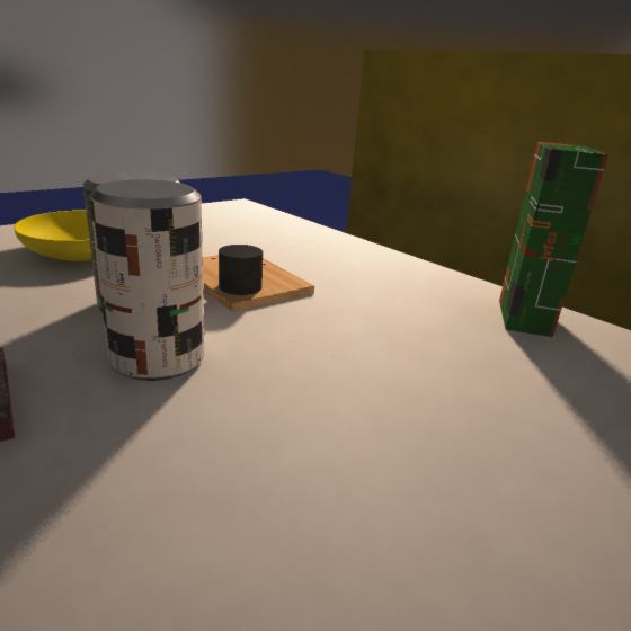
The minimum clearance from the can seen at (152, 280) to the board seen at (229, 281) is 6.4cm.
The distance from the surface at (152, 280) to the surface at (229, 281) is 15.3cm.
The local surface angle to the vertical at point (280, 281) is 90°.
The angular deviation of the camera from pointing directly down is 65°.
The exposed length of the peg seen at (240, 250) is 3.6cm.
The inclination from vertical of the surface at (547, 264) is 0°.
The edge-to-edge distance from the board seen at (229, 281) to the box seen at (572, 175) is 18.1cm.
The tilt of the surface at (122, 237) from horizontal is 90°.
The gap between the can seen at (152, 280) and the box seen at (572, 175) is 26.6cm.
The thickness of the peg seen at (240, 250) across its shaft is 4.1cm.
